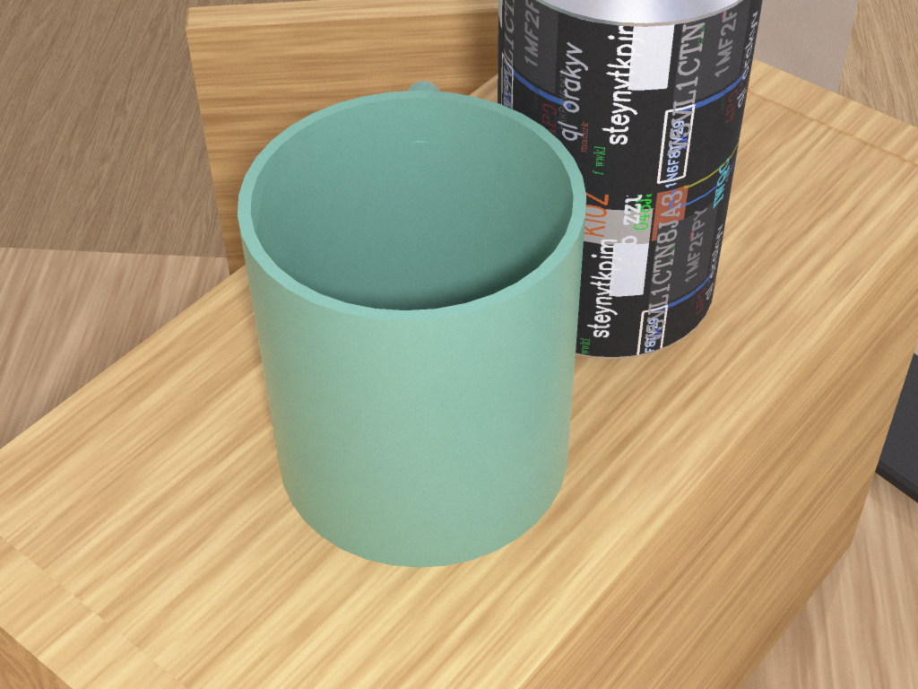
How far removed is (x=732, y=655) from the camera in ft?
1.740

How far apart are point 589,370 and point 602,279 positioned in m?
0.036

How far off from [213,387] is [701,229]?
14.5 centimetres

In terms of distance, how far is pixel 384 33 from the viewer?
0.542m

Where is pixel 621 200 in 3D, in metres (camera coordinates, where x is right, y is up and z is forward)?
(0.042, 0.037, 0.364)

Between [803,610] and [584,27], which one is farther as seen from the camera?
[803,610]

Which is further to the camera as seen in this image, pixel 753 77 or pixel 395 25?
pixel 395 25

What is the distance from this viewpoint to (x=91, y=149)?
2.139m

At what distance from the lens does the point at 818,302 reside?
0.429 m

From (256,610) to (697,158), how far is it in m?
0.160

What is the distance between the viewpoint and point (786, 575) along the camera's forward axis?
0.541 metres

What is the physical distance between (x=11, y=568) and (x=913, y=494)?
420 millimetres

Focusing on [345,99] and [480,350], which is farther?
[345,99]

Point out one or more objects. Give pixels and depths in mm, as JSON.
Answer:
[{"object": "mug", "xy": [417, 388], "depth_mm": 314}]

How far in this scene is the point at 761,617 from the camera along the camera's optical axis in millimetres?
540

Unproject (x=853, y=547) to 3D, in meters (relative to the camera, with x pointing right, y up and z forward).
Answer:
(0.174, -0.090, 0.623)

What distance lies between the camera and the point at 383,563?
36.5 cm

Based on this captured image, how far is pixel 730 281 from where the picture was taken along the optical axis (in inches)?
17.15
